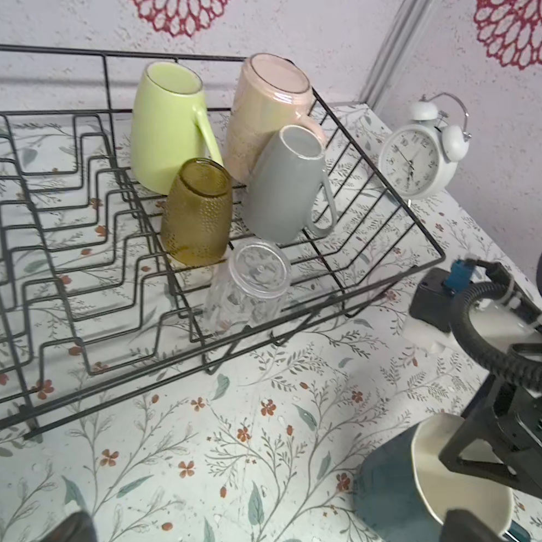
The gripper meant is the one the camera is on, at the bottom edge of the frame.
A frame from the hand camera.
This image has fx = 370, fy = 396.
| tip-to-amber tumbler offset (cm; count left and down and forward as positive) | (+7, -2, +29) |
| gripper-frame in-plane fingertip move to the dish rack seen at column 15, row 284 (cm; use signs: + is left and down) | (+24, +4) |
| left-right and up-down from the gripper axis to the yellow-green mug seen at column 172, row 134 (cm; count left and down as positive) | (+10, -8) |
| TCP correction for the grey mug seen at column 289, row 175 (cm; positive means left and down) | (-2, -4) |
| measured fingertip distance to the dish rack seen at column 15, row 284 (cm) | 36 |
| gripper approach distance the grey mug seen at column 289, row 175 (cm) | 35 |
